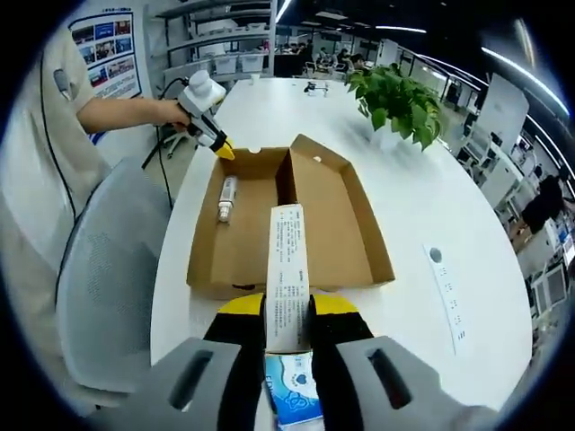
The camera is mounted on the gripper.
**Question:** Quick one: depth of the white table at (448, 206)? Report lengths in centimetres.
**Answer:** Maybe 44.3 cm.

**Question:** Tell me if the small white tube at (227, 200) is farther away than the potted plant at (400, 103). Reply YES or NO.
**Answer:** NO

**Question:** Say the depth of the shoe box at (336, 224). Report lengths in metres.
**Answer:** About 0.331 m from the camera.

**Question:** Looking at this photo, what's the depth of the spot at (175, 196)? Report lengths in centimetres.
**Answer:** 146.8 cm.

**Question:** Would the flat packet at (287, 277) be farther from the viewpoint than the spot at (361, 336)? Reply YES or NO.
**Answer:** YES

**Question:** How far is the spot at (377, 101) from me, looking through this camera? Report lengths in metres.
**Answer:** Around 0.469 m.

